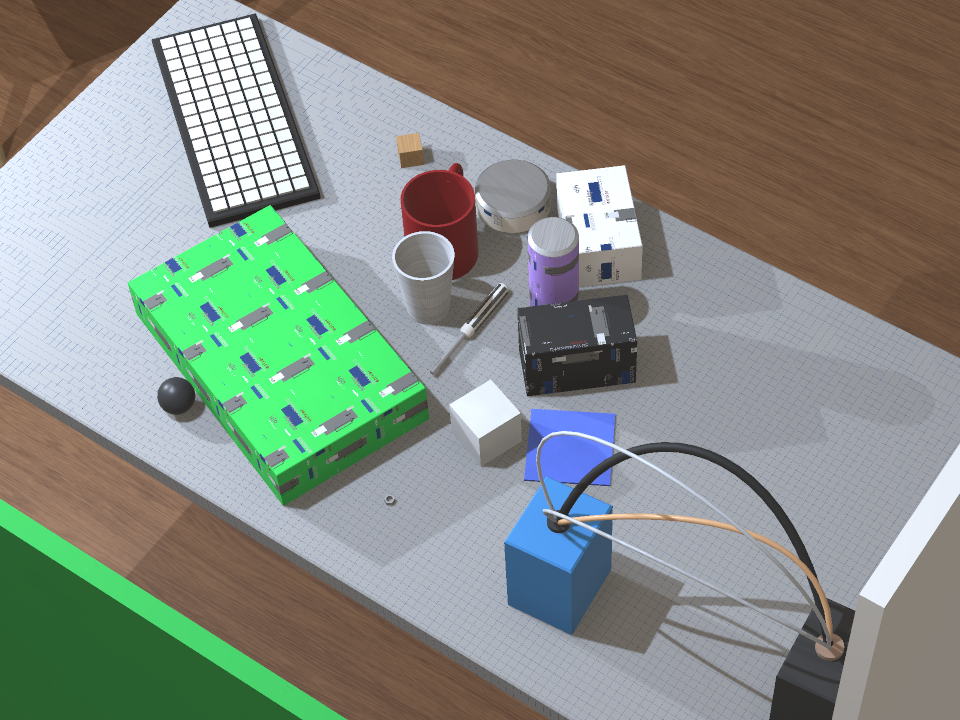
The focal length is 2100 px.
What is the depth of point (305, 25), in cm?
365.4
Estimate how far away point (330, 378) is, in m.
2.16
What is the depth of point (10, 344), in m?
2.28
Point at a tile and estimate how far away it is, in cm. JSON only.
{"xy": [567, 450], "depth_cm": 216.5}
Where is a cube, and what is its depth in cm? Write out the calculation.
Location: (485, 422)
Opposite edges: (468, 394), (504, 451)
Size in pixels = sqrt((504 - 468)^2 + (451 - 394)^2) = 67 px
True size: about 7.1 cm
Distance = focal length * true size / size in pixels = 2100 * 7.1 / 67 = 222.5 cm
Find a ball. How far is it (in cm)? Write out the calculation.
Location: (176, 395)
Opposite edges: (163, 382), (189, 408)
Size in pixels = sqrt((189 - 163)^2 + (408 - 382)^2) = 37 px
True size: about 3.8 cm
Distance = focal length * true size / size in pixels = 2100 * 3.8 / 37 = 215.7 cm
